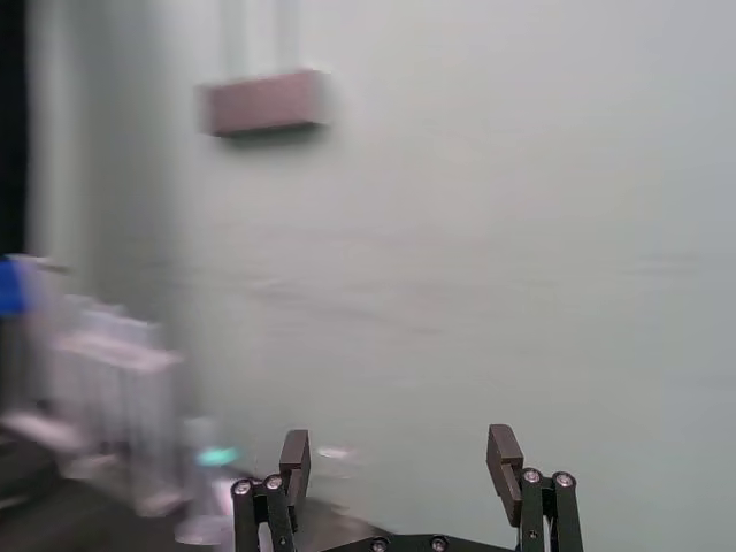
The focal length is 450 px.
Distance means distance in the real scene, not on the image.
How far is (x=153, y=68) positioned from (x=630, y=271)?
889 mm

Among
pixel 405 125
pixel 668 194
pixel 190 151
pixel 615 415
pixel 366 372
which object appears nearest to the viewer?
pixel 668 194

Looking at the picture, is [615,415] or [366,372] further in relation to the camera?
[366,372]

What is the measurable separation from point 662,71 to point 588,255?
0.745 ft

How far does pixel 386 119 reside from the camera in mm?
679

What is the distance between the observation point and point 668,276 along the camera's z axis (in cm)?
54.7

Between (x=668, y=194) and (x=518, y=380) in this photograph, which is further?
(x=518, y=380)

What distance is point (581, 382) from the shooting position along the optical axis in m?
0.596

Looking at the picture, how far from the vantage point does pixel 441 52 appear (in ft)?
2.073

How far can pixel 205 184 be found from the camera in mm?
836

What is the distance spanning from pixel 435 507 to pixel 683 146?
1.953ft

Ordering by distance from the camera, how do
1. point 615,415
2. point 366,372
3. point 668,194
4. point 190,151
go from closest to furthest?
1. point 668,194
2. point 615,415
3. point 366,372
4. point 190,151

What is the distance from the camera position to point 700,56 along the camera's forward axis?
1.654 ft

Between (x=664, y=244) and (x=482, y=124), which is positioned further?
(x=482, y=124)

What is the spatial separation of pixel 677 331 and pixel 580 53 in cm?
36.4

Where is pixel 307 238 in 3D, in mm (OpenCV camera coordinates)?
(-108, -75, 759)

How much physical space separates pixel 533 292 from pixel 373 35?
17.51 inches

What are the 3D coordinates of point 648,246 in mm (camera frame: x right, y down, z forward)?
(341, -45, 555)

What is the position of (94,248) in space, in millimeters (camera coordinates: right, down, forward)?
(-593, -74, 961)

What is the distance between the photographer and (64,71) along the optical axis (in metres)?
0.892

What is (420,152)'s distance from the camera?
26.06 inches

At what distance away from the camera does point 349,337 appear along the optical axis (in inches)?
29.20

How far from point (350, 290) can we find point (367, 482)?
319mm
